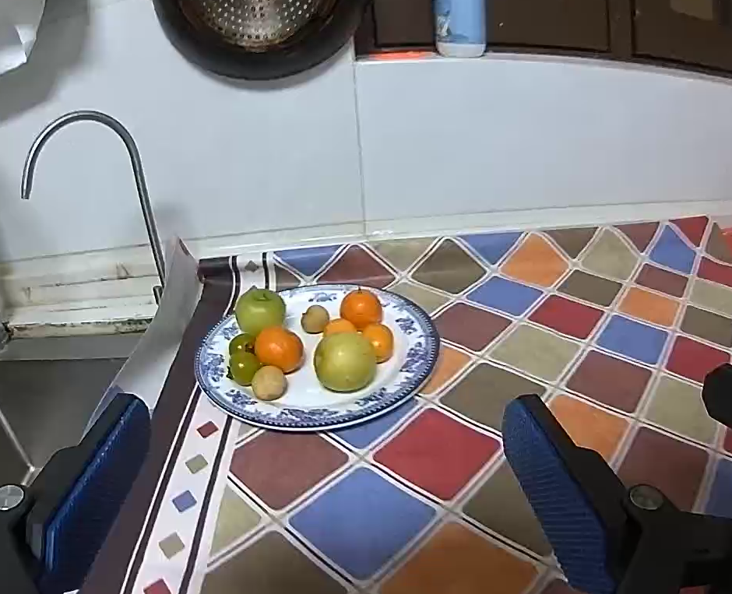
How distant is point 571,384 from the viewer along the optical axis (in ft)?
1.235

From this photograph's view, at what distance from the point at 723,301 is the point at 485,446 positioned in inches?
15.20

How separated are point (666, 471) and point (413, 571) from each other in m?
0.194

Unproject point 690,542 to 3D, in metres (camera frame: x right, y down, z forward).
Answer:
(0.055, 0.041, 0.059)

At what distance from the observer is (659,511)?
6.8cm

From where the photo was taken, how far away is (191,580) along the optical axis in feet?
0.769

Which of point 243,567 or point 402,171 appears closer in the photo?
point 243,567

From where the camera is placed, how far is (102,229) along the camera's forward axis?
0.526m

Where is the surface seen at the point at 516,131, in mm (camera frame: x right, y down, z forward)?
(182, -192, 525)

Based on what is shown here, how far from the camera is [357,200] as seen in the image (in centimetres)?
54.8

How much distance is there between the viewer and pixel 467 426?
0.347 meters

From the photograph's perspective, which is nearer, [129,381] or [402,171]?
[129,381]

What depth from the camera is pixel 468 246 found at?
1.811 ft

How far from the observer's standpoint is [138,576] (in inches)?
9.13

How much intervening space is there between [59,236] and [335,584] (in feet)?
1.741

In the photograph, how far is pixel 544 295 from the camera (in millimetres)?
507

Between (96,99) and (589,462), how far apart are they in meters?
0.566

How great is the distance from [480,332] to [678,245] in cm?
35.9

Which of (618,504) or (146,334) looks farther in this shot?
(146,334)

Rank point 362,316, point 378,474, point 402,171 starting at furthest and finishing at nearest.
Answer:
point 402,171 > point 362,316 > point 378,474

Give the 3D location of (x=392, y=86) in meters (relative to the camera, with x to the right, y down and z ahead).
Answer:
(0.032, -0.229, 0.487)

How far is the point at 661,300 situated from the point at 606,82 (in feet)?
0.896

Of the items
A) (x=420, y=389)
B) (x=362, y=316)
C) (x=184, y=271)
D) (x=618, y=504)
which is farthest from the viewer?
(x=184, y=271)
